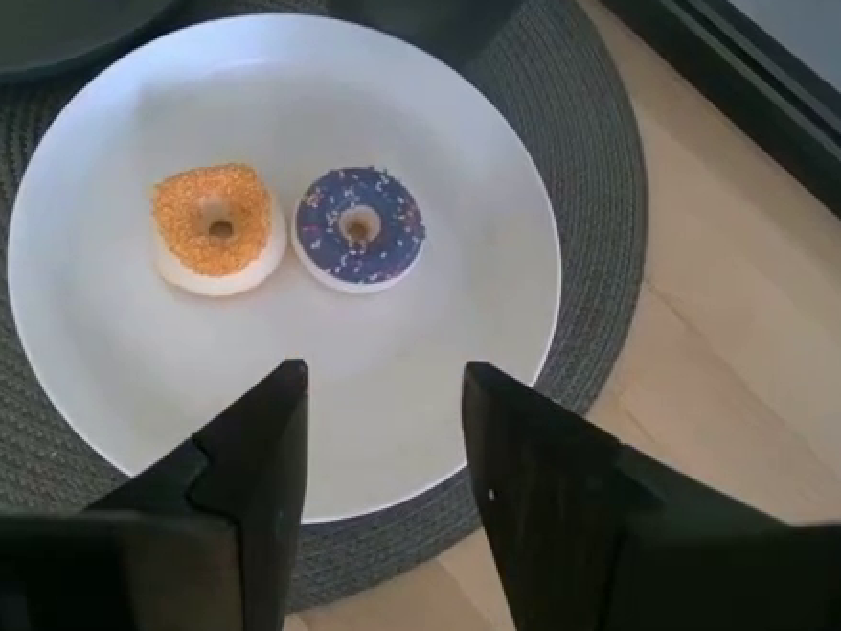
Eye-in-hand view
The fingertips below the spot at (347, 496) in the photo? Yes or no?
No

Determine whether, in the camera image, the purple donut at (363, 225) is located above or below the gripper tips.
Above

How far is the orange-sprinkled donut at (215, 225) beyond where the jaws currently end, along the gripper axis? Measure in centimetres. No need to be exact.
12 cm

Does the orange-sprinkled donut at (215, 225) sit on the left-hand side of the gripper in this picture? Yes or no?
Yes

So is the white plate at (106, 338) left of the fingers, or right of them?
Left

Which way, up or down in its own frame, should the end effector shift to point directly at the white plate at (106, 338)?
Down

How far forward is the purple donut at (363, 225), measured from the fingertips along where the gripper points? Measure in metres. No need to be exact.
0.13 m

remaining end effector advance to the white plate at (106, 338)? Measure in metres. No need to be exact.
0.10 m

